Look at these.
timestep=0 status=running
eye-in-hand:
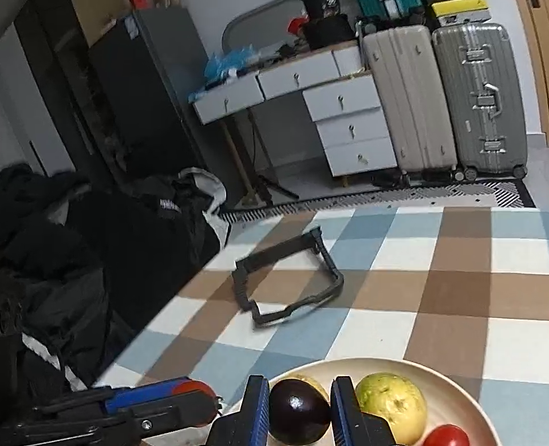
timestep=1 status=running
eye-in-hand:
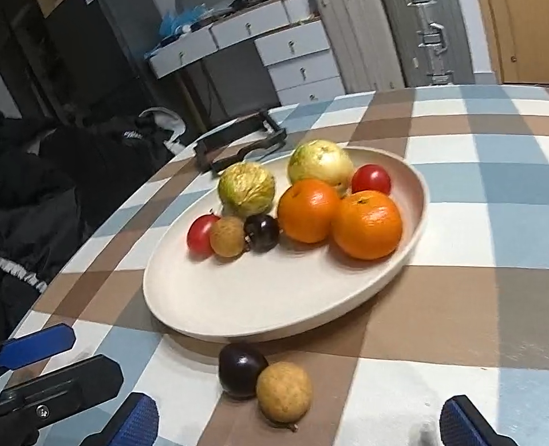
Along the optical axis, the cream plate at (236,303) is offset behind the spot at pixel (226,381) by 6 centimeters.
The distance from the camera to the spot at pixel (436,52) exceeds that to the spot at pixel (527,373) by 127 centimeters.
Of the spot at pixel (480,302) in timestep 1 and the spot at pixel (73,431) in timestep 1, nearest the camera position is the spot at pixel (480,302) in timestep 1.
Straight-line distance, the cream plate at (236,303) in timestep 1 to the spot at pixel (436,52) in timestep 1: 165 centimeters.
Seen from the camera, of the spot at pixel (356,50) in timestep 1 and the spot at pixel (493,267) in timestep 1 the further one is the spot at pixel (356,50) in timestep 1.
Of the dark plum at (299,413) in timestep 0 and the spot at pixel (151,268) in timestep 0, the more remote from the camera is the spot at pixel (151,268) in timestep 0.
